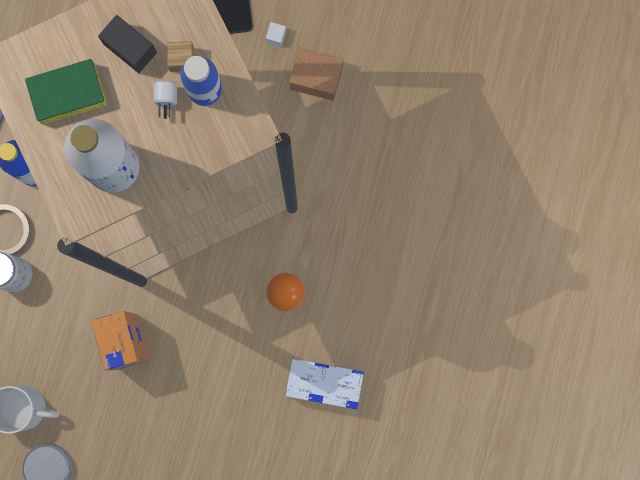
<question>Along the viewing direction, how far away is the block at pixel (x=276, y=34) (cm)?</question>
<answer>224</answer>
<question>Give me the depth of the spot at (x=606, y=405). (in cm)</question>
<answer>221</answer>
<question>Find the depth of the charger at pixel (x=165, y=95). (in cm)</question>
<answer>153</answer>
<question>Camera distance of the box at pixel (x=324, y=383) (cm)?</question>
<answer>213</answer>
